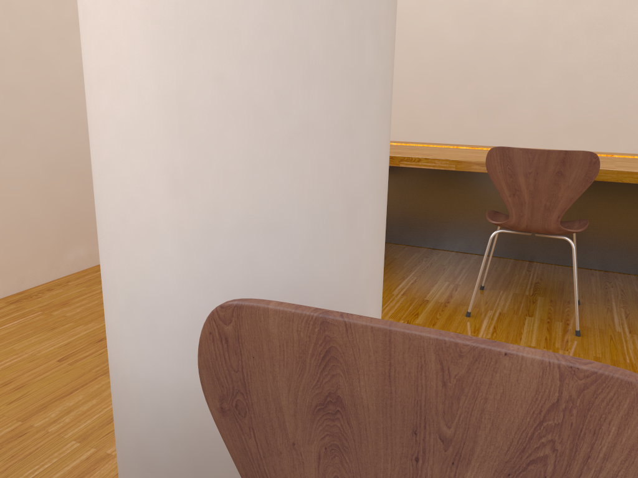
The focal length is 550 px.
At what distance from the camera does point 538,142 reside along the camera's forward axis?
4532 millimetres

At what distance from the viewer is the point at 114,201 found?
682 millimetres

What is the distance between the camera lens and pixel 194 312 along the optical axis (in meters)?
0.67

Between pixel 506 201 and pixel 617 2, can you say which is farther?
pixel 617 2

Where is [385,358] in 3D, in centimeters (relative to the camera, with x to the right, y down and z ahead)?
(5, 10, 45)

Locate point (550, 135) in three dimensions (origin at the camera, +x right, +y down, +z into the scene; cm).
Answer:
(188, -84, 449)

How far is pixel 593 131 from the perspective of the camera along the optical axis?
4.35 metres

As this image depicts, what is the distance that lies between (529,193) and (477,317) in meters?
0.54

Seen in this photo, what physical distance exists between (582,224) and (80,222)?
2260 millimetres

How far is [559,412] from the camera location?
0.39 metres

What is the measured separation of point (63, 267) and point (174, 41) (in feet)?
7.64

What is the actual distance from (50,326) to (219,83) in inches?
71.4

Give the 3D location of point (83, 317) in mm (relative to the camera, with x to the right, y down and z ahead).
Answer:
(-924, 310, 2170)

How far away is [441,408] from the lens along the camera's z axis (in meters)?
0.44

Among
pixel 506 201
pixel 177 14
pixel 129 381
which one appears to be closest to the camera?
pixel 177 14

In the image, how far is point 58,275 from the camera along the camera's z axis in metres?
2.61

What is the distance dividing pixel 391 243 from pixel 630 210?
127 cm

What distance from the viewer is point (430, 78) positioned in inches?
188

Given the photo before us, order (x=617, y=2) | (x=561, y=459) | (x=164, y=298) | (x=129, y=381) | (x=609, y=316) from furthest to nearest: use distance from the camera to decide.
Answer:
(x=617, y=2)
(x=609, y=316)
(x=129, y=381)
(x=164, y=298)
(x=561, y=459)

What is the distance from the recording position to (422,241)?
3252 mm

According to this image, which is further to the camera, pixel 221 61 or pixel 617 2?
pixel 617 2

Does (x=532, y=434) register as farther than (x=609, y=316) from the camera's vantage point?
No

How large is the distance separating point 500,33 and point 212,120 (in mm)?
4448
